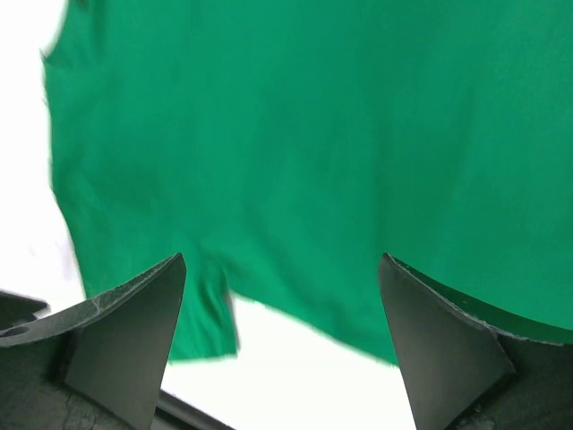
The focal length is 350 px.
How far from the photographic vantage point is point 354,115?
246mm

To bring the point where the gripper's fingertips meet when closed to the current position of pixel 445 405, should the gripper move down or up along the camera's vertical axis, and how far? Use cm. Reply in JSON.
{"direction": "down", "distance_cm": 2.8}

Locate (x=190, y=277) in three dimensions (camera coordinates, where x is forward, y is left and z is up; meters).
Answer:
(0.304, 0.082, -0.053)

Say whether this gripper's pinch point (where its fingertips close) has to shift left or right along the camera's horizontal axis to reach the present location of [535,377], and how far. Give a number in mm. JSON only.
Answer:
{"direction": "right", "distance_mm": 43}

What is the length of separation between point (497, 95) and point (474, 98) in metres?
0.013

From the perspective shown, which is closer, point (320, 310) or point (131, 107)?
point (320, 310)

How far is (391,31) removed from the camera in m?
0.233

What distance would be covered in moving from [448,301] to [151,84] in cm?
29.3

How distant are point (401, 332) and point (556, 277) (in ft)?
0.533

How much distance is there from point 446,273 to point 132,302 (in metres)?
0.208

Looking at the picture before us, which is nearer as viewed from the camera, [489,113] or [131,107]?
[489,113]

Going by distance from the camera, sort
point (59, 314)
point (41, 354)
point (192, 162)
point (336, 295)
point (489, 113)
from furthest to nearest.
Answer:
point (192, 162), point (336, 295), point (489, 113), point (59, 314), point (41, 354)

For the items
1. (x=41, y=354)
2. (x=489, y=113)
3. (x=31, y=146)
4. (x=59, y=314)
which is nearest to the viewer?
(x=41, y=354)

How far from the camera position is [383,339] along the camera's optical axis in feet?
0.844

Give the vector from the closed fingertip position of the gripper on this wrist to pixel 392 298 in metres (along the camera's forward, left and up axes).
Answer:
(-0.018, -0.042, -0.010)

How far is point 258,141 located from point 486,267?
185 millimetres

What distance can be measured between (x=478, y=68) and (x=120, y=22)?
28.9 centimetres

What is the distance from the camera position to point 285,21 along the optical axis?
255mm

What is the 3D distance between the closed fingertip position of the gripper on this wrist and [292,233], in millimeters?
123

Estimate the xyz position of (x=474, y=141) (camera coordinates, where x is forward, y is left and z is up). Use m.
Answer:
(0.224, -0.123, 0.048)

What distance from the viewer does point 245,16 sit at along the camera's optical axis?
264 millimetres

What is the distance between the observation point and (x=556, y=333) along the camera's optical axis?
2.72 inches

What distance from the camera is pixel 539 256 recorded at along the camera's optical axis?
0.220 meters

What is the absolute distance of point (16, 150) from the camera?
0.368m

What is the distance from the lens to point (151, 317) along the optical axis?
0.368ft

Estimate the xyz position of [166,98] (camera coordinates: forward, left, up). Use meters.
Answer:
(0.296, 0.100, 0.099)

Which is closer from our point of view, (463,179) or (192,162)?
(463,179)
